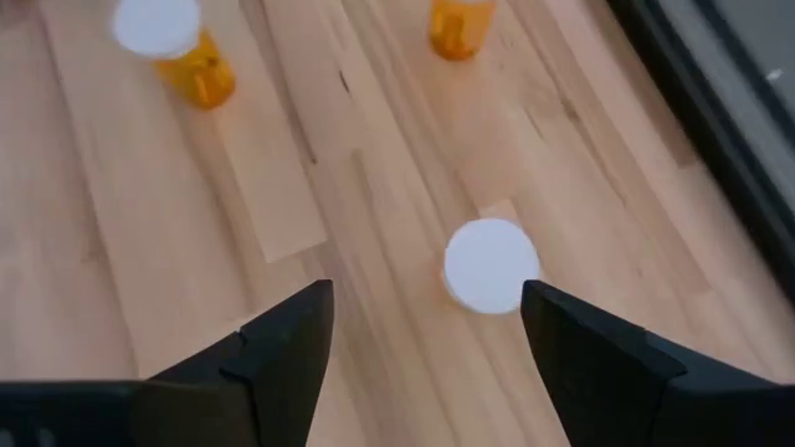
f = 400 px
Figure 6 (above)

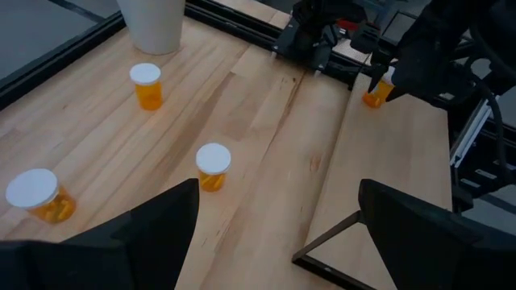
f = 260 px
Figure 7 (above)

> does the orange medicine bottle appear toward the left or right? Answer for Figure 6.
left
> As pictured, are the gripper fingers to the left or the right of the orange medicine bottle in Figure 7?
right
